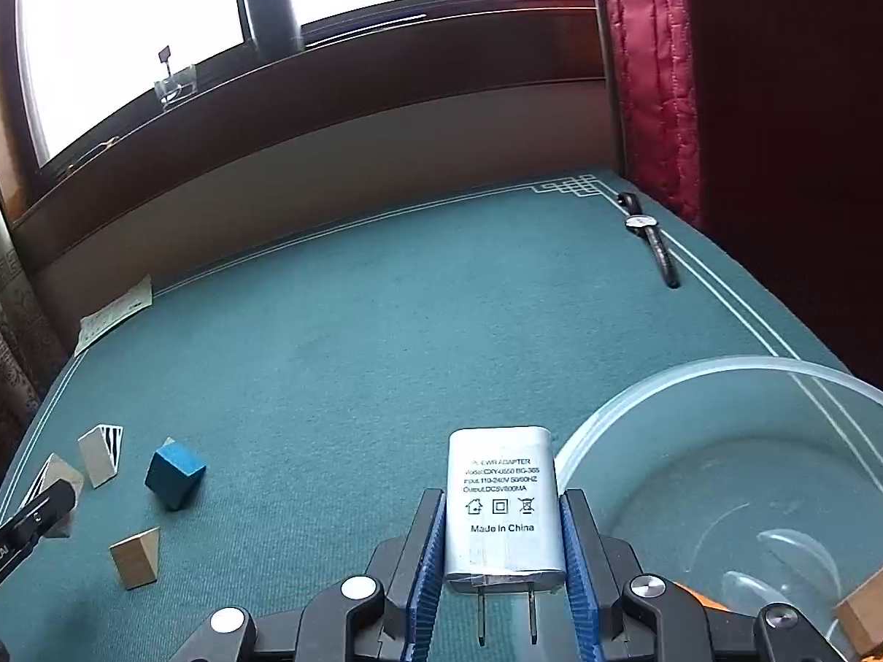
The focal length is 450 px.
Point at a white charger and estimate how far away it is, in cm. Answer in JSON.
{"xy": [503, 518], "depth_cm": 10.5}
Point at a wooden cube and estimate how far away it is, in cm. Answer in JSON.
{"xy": [138, 555], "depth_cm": 17.9}
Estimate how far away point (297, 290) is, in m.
0.392
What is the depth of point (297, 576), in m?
0.184
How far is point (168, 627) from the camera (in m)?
0.160
